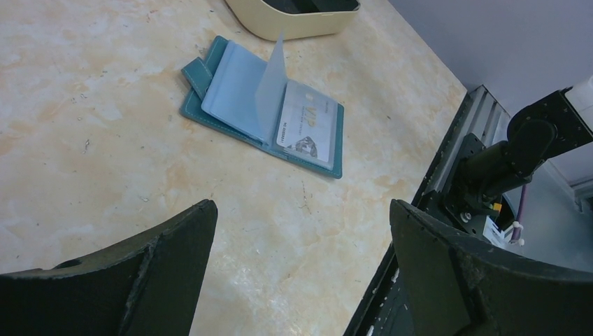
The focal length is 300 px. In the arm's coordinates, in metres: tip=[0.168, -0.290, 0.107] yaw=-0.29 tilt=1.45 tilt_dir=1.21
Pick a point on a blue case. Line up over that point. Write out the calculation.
Blue case: at (198, 71)
Where the gripper would land: (237, 256)
Error right in the picture: about -0.060 m
Error up in the picture: about 0.144 m
Picture right, in the arm's axes = (cos(yaw), sin(yaw)) = (cos(-0.29), sin(-0.29)) = (0.958, -0.286)
Picture up, in the arm's axes = (-sin(yaw), cos(yaw)) = (0.286, 0.958)
Move = error right * picture right + error up * picture up = -0.060 * (0.958, -0.286) + 0.144 * (0.286, 0.958) = (-0.016, 0.155) m
New position = tip + move = (0.168, -0.290) + (-0.016, 0.155) = (0.152, -0.135) m
Length of the move = sqrt((-0.016)^2 + 0.155^2) = 0.156 m
Lined up before moving (within 0.02 m)? 0.156 >= 0.02, so no
